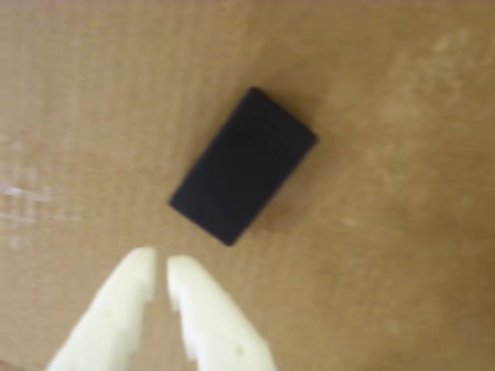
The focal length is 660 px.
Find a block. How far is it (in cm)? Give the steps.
Pixel: (244, 165)
Opposite edges: (198, 225), (286, 110)
Span in pixels = sqrt((286 - 198)^2 + (225 - 110)^2) = 145 px
True span ≈ 4.0 cm
Distance = focal length * true span / span in pixels = 660 * 4.0 / 145 = 18.2 cm
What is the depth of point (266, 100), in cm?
17.8
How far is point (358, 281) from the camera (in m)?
0.202
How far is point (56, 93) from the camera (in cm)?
18.5
